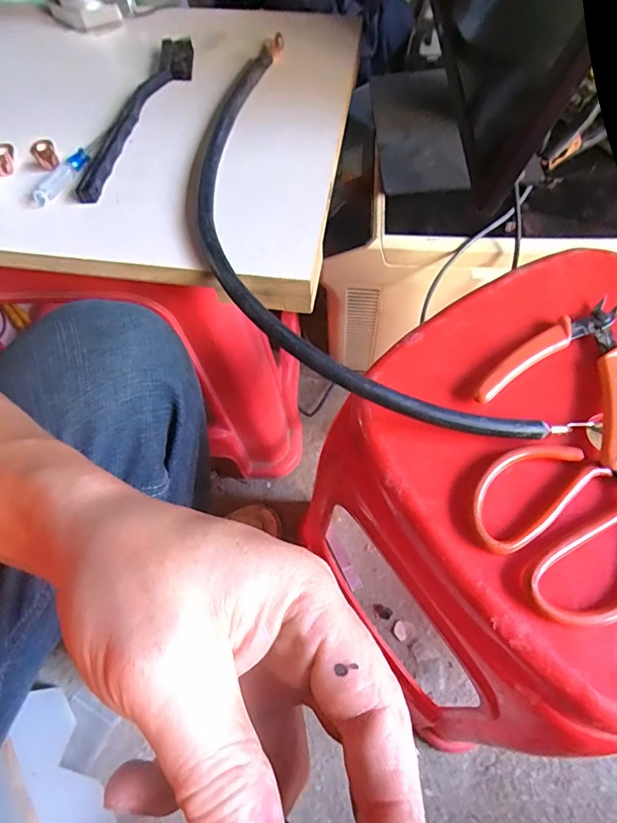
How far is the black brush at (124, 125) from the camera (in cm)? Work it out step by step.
Edge pixels: (190, 38), (85, 204)
True size across the line of sight ≈ 15.1 cm
Size in pixels = sqrt((190 - 85)^2 + (204 - 38)^2) = 196 px
Focal length ≈ 480 px
Depth = focal length * true size / size in pixels = 480 * 15.1 / 196 = 37.0 cm
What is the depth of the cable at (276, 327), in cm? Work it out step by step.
Edge pixels: (250, 58), (533, 440)
True size across the line of sight ≈ 32.7 cm
Size in pixels = sqrt((533 - 250)^2 + (440 - 58)^2) = 475 px
Depth = focal length * true size / size in pixels = 480 * 32.7 / 475 = 33.0 cm
